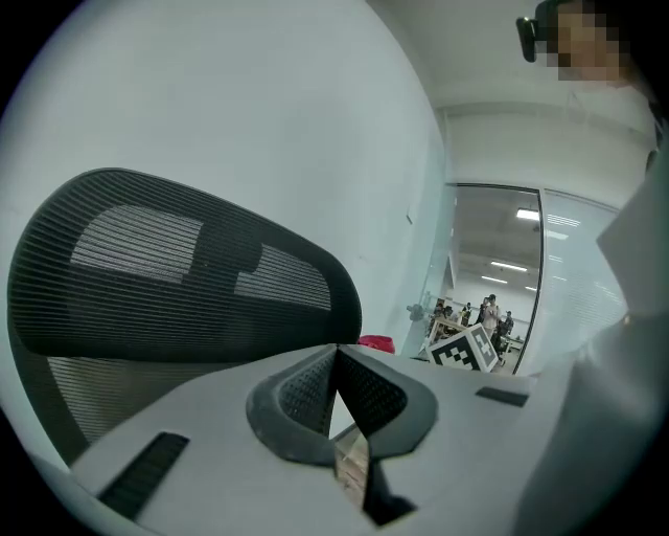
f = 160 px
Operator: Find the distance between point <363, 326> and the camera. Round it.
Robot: About 56 cm.
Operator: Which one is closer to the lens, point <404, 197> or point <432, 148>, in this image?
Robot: Point <404, 197>.
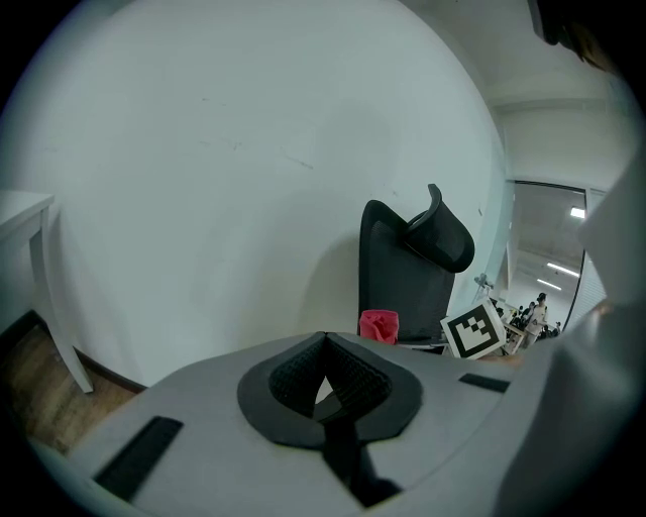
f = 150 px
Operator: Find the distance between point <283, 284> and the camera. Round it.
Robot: About 35 cm.
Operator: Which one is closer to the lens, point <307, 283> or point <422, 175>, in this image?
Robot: Point <307, 283>.
